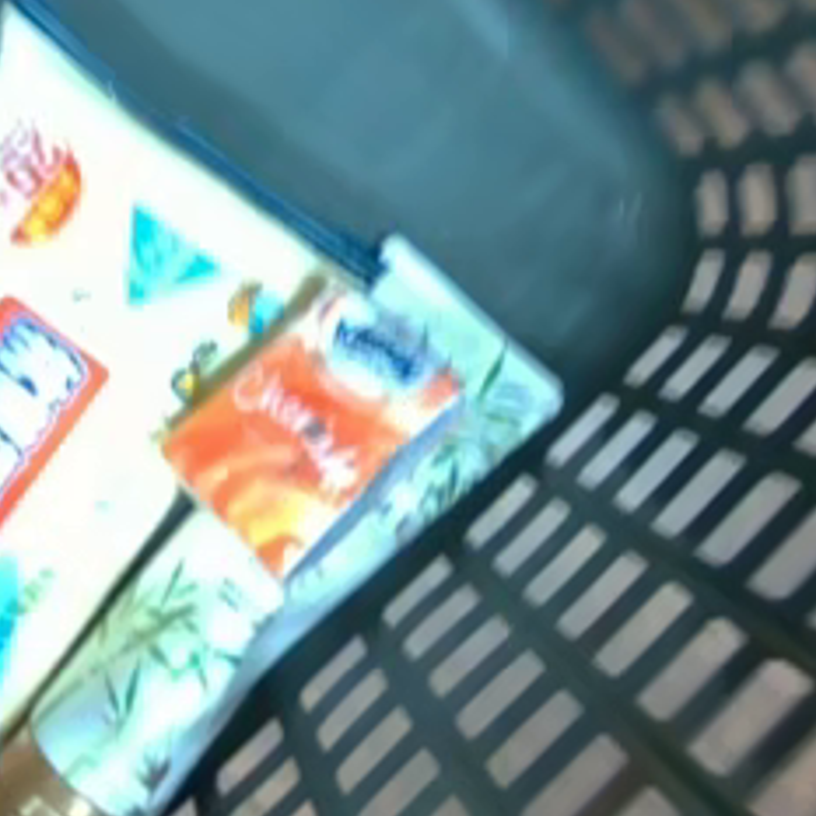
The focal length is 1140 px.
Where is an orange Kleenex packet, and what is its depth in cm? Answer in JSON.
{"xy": [327, 411], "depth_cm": 31.8}
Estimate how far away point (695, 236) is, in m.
0.36
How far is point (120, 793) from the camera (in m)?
0.32
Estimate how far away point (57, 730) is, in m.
0.33
